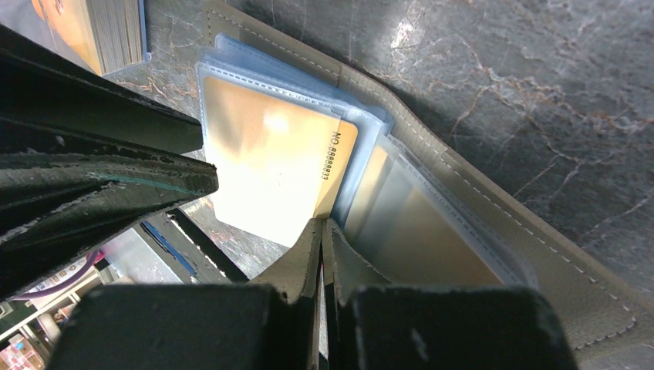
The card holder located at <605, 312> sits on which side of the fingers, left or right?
right
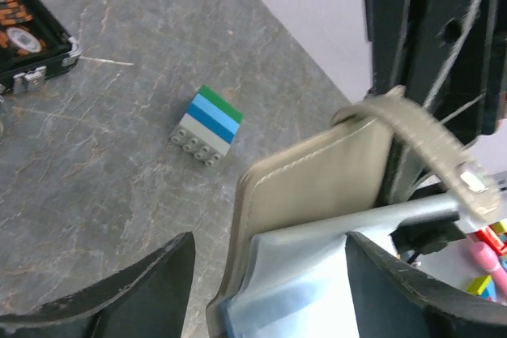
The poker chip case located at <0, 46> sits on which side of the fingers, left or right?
left
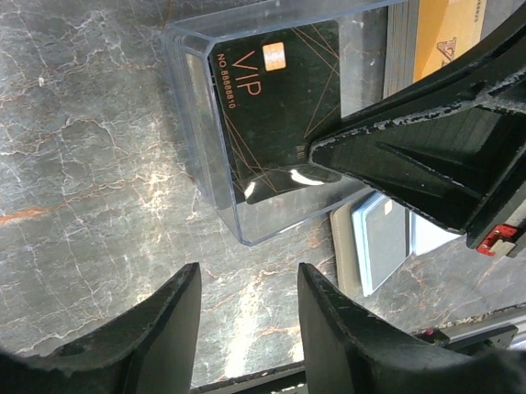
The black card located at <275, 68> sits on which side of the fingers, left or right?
right
